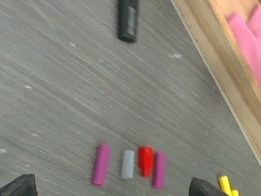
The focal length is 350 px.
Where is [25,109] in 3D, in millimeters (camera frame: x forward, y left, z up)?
(316, 98, -11)

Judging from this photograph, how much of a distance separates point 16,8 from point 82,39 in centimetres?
7.4

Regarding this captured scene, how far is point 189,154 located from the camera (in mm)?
446

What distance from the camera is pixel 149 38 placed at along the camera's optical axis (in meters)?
0.45

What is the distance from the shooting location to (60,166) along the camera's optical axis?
1.063 feet

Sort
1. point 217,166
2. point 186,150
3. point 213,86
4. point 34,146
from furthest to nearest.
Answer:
point 213,86 > point 217,166 > point 186,150 > point 34,146

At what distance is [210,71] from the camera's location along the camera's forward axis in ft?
1.68

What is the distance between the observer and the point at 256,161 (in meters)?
0.55

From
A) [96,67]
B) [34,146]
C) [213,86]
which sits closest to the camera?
[34,146]

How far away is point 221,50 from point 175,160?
0.547 ft

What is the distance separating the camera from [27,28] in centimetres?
33.8

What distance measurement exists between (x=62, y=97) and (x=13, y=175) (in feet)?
0.30

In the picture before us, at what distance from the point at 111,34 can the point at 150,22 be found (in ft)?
0.23

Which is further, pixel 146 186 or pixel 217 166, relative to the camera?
pixel 217 166

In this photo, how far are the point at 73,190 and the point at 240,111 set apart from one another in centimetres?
29.9

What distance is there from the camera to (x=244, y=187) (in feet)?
1.67

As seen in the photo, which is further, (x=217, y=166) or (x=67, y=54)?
(x=217, y=166)

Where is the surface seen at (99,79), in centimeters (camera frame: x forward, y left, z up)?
(38.1, 3.4, 1.9)

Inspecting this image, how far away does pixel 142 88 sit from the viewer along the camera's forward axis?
41.9 cm

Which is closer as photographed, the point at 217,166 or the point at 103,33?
the point at 103,33

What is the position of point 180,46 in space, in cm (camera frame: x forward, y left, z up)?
(48.5, -6.8, 6.9)

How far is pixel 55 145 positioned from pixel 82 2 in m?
0.16

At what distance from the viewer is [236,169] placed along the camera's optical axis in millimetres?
507
